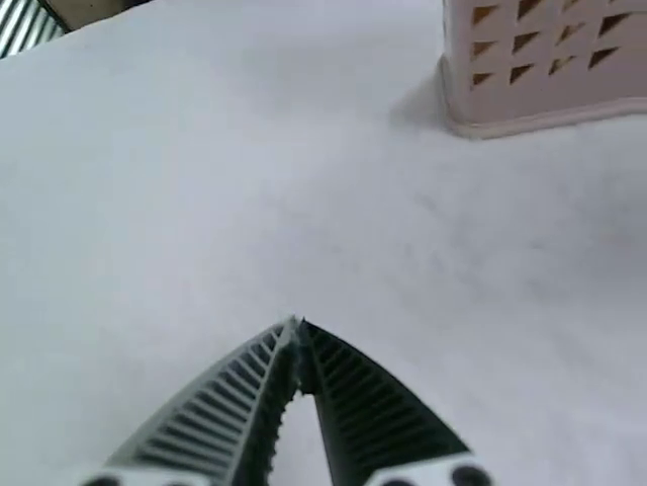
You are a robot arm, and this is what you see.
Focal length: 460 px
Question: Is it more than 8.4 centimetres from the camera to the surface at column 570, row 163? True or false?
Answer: True.

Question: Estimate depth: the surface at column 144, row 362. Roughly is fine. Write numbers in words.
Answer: Twenty-two centimetres.

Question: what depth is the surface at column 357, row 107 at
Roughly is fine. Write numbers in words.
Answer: Twenty-six centimetres.

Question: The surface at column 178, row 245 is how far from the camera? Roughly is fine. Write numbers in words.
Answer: Twenty-five centimetres.

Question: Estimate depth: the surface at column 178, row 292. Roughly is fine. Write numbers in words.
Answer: Twenty-four centimetres.

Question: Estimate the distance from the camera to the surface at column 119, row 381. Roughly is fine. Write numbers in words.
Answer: Twenty-two centimetres.

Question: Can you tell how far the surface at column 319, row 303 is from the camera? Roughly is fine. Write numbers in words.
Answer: Twenty-one centimetres.

